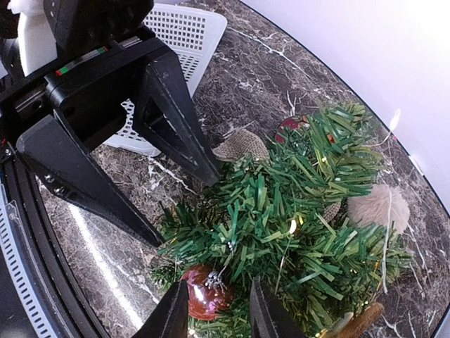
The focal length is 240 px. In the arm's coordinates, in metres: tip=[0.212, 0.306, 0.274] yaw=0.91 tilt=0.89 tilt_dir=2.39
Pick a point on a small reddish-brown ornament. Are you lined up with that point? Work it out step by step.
Small reddish-brown ornament: at (209, 296)
Going straight down, the gripper lands at: (209, 286)
Gap right in the image ≈ 0.001 m
Gap up in the image ≈ -0.007 m
Image right, in the arm's axes = (cos(yaw), sin(yaw)) = (cos(0.91), sin(0.91)) = (0.614, 0.790)
Image up, in the arm's axes = (-sin(yaw), cos(yaw)) = (-0.790, 0.614)
Move = gap right · image right + gap up · image up = 0.001 · (0.614, 0.790) + (-0.007) · (-0.790, 0.614) = (0.006, -0.004) m
New position = tip + move = (0.212, 0.306) + (0.006, -0.004) = (0.218, 0.302) m
Length of the move = √(0.006² + (-0.004)²) = 0.007 m
Lined up (within 0.02 m)? 0.007 < 0.02, so yes
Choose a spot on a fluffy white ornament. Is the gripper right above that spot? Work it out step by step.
Fluffy white ornament: at (369, 209)
Going straight down, the gripper lands at: (209, 286)
Gap right in the image ≈ 0.114 m
Gap up in the image ≈ 0.044 m
Image right, in the arm's axes = (cos(yaw), sin(yaw)) = (cos(0.91), sin(0.91)) = (0.614, 0.790)
Image up, in the arm's axes = (-sin(yaw), cos(yaw)) = (-0.790, 0.614)
Move = gap right · image right + gap up · image up = 0.114 · (0.614, 0.790) + 0.044 · (-0.790, 0.614) = (0.035, 0.117) m
New position = tip + move = (0.212, 0.306) + (0.035, 0.117) = (0.247, 0.423) m
Length of the move = √(0.035² + 0.117²) = 0.122 m
Lined up (within 0.02 m)? 0.122 ≥ 0.02, so no
